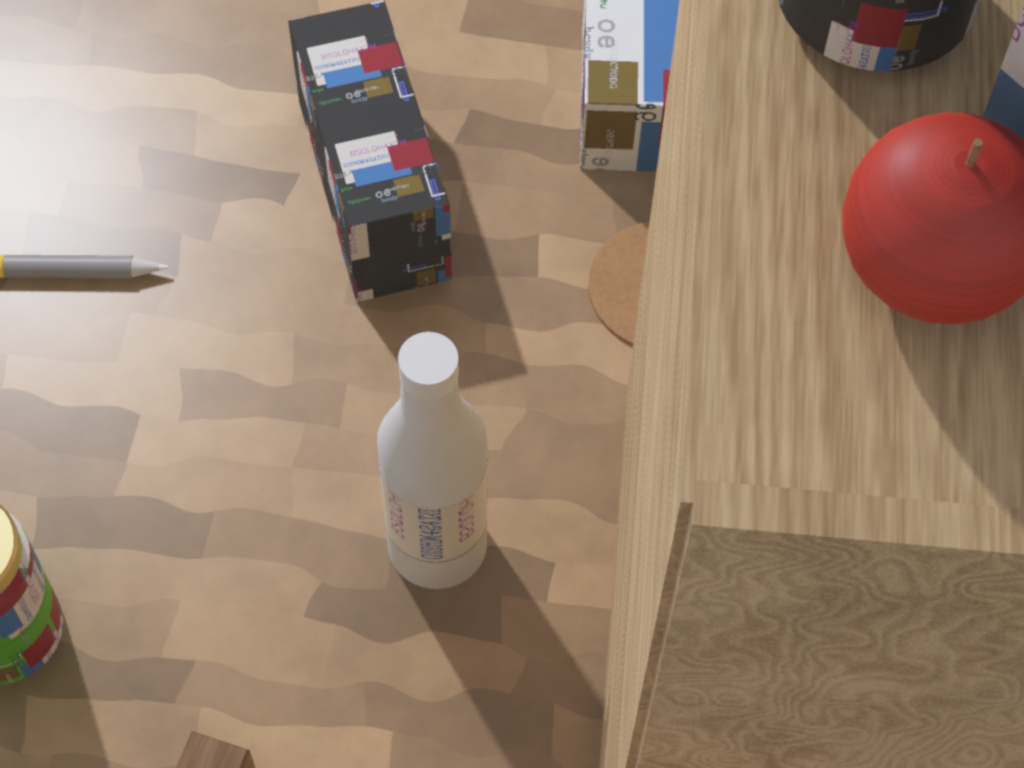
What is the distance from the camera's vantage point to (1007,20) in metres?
0.650

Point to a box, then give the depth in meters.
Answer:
(372, 151), 1.243 meters

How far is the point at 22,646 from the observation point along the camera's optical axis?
3.719ft

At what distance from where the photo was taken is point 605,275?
130.3cm

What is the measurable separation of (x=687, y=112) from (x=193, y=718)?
0.568 meters

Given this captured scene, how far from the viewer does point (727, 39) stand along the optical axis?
645mm

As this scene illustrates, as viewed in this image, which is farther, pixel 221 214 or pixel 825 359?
pixel 221 214

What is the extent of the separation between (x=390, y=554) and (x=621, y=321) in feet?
0.715

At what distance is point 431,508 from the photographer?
1101 mm

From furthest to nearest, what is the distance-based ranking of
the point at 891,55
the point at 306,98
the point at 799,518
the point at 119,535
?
1. the point at 306,98
2. the point at 119,535
3. the point at 891,55
4. the point at 799,518

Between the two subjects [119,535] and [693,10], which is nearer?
[693,10]

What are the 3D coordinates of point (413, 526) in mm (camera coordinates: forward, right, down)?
(1128, -55, 80)

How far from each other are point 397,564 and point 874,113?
2.049ft

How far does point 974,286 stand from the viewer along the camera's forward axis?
1.830 feet

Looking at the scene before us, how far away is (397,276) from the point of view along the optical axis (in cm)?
128.1

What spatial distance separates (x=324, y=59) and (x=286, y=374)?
201 mm

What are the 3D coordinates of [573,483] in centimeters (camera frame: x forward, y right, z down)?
(123.7, 3.8, 6.1)

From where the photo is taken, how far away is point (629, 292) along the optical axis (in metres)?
1.297
